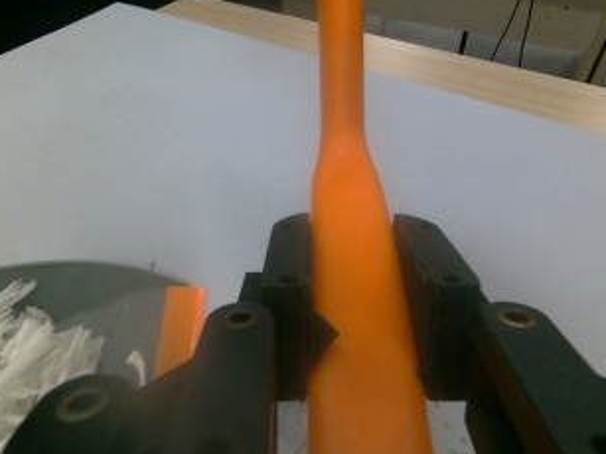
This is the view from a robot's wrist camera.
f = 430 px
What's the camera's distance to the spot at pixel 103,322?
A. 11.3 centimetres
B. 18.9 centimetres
B
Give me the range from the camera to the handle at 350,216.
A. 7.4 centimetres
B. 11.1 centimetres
B
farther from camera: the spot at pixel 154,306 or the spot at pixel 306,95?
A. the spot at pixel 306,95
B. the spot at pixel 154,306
A
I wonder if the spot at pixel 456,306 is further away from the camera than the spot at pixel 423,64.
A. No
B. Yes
A
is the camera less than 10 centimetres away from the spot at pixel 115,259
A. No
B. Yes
A
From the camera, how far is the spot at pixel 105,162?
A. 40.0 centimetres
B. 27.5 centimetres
B
